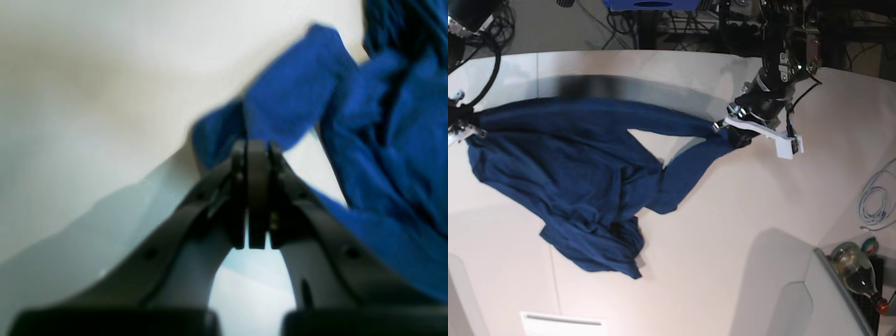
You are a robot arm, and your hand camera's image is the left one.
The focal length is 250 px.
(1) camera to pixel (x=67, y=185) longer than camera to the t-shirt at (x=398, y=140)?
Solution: No
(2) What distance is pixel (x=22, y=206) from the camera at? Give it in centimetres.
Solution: 17.1 cm
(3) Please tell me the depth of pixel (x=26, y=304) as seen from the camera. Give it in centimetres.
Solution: 17.0 cm
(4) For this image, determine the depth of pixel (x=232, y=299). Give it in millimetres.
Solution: 211 mm
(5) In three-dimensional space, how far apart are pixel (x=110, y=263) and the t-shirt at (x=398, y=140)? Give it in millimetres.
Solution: 316 mm
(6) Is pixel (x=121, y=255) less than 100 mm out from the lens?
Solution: No
